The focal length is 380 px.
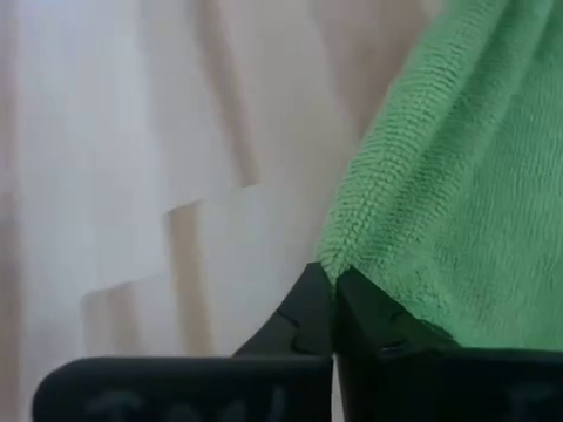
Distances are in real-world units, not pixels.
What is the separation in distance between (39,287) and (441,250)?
168mm

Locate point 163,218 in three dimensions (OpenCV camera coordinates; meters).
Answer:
(-0.051, 0.003, 0.164)

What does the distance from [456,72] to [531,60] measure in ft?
0.133

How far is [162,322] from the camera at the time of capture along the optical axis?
15.3 cm

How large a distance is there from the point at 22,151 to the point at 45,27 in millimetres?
75

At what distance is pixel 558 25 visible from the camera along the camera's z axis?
0.476ft

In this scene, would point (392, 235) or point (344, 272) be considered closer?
point (344, 272)

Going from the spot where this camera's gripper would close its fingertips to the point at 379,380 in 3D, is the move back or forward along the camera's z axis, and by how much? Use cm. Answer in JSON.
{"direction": "back", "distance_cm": 4.8}

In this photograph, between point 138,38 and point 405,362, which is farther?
point 138,38

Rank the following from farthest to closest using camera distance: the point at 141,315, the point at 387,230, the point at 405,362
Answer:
the point at 141,315 → the point at 387,230 → the point at 405,362

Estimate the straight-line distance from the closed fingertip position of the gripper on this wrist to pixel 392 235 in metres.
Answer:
0.030

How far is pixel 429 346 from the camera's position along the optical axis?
60mm

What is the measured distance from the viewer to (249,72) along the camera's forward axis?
174mm

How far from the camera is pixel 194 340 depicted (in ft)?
0.487

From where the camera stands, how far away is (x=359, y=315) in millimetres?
73

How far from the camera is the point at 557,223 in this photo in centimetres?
13.2

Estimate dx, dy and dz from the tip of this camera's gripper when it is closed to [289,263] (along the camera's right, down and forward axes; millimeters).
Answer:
(-9, 1, 39)

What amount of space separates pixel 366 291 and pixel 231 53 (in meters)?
0.139

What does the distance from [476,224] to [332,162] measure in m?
0.058

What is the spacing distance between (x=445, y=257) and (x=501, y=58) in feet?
0.254

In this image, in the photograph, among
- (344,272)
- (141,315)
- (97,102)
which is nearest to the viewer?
(344,272)

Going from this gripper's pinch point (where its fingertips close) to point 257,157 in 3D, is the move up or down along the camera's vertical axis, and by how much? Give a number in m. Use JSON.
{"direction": "up", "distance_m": 0.042}

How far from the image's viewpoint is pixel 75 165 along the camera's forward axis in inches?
7.13

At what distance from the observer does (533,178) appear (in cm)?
13.6

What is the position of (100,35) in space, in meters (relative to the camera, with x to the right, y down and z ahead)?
(-0.095, -0.092, 0.200)

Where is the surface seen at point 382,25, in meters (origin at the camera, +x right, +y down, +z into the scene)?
(0.044, -0.081, 0.166)

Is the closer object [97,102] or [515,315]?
[515,315]
